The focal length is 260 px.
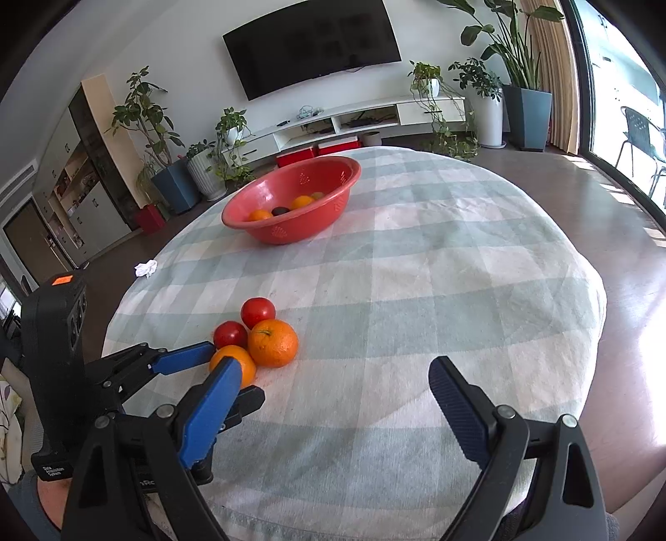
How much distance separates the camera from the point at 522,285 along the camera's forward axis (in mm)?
175

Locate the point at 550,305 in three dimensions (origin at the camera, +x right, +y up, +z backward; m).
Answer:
(0.176, -0.013, -0.152)

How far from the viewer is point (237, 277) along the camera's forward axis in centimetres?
29.6

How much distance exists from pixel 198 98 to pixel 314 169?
2.44 meters

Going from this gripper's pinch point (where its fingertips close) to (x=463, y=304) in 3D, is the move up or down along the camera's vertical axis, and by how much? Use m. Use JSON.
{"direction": "up", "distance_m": 0.024}

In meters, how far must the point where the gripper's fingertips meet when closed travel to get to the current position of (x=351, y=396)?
0.05

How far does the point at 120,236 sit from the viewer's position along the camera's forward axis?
2.67 metres

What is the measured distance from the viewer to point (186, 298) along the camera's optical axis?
30.0cm

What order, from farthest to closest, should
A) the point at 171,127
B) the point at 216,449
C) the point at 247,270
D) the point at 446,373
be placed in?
the point at 171,127 → the point at 247,270 → the point at 216,449 → the point at 446,373

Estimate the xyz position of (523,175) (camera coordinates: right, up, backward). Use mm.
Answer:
(1207, 722, -1168)

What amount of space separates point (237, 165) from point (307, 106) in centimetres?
80.5

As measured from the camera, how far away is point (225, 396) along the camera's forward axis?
9.5cm

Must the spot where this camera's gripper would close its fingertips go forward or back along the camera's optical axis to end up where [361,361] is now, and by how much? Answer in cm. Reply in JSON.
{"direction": "forward", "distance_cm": 5.0}

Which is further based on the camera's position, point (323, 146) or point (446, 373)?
point (323, 146)

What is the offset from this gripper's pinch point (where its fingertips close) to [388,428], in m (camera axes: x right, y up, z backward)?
(0.033, -0.050, -0.010)

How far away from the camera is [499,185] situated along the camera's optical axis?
0.29m

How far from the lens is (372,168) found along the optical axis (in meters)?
0.42

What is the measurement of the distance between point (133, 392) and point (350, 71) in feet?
7.74

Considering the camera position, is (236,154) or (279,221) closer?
(279,221)

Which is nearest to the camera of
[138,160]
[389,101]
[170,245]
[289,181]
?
[289,181]

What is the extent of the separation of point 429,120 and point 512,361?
194.3 cm

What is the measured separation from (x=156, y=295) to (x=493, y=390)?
1.427 ft

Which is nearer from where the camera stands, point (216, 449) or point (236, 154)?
point (216, 449)

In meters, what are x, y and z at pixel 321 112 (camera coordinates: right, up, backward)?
(-0.106, 1.463, -1.755)

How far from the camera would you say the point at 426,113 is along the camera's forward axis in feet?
4.73

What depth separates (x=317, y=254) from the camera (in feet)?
0.92

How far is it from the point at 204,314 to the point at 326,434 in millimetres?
199
